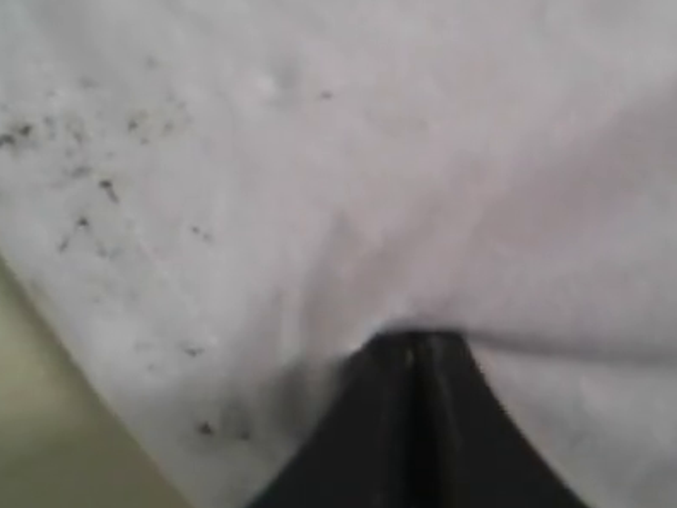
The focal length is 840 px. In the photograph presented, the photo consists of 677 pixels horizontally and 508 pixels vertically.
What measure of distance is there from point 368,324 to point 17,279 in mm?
46

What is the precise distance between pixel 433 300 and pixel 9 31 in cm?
6.2

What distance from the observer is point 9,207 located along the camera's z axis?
0.109 meters

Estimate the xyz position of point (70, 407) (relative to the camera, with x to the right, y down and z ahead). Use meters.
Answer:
(-0.037, 0.021, 0.124)

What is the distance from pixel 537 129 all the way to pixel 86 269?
61mm

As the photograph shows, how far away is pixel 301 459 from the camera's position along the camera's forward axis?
0.086m

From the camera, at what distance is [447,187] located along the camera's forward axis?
0.360 ft

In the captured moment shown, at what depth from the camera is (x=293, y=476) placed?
0.272 ft

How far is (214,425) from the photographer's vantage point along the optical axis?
0.394 ft

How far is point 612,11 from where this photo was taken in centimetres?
10.2

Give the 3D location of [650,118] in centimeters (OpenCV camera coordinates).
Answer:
(4.1, -1.8, 10.6)

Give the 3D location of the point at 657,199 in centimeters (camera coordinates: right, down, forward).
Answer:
(4.2, -0.7, 10.9)

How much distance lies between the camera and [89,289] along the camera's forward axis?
113mm

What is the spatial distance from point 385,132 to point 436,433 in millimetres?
39

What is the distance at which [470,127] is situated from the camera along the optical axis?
0.107m

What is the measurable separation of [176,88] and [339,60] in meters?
0.021

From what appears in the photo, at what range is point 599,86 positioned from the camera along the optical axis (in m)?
0.105

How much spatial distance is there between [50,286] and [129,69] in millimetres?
30
